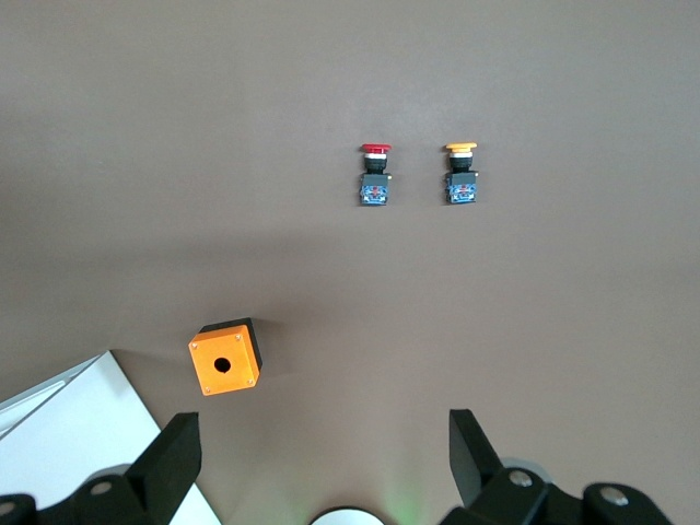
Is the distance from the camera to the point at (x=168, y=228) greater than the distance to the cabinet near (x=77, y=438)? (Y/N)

Y

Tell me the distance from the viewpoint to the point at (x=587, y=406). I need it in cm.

approx. 65.4 cm

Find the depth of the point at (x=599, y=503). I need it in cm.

approx. 9.3 cm

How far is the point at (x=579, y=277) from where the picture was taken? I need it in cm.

approx. 60.8 cm

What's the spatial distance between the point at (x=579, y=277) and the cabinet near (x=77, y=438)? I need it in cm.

approx. 67.7 cm

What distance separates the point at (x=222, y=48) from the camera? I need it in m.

approx. 0.527 m

